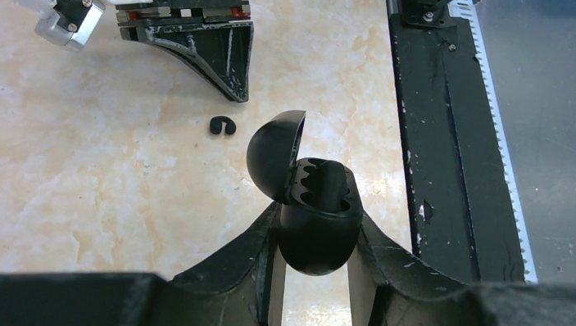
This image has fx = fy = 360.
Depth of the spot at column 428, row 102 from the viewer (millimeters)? 418 millimeters
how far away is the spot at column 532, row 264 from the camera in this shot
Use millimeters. 348 millimeters
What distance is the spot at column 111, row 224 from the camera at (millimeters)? 328 millimeters
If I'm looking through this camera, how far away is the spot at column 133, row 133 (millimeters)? 364 millimeters
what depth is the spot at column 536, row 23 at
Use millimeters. 491 millimeters
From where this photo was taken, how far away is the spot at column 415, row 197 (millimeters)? 368 millimeters
